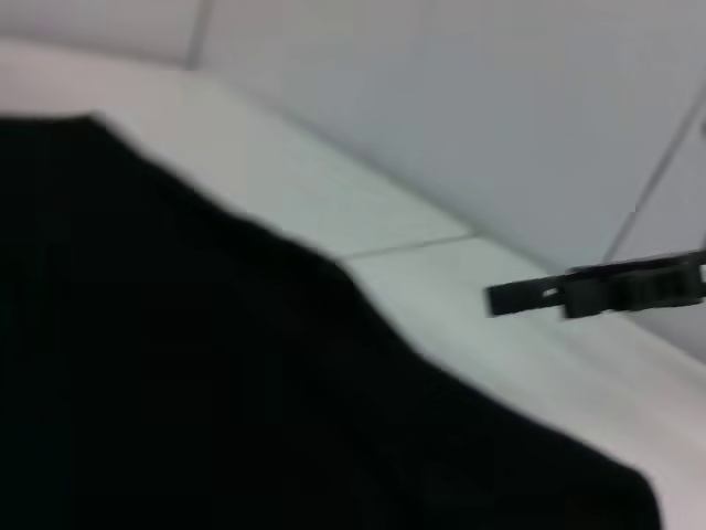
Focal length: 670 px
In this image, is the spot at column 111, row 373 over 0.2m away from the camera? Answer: Yes
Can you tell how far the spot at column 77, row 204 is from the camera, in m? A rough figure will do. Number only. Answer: 0.53
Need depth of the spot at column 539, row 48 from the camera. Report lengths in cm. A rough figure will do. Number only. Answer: 86
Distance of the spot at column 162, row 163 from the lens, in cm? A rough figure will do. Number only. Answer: 68
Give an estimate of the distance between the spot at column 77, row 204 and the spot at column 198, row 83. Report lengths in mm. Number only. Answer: 597
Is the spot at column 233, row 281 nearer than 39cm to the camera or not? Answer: No
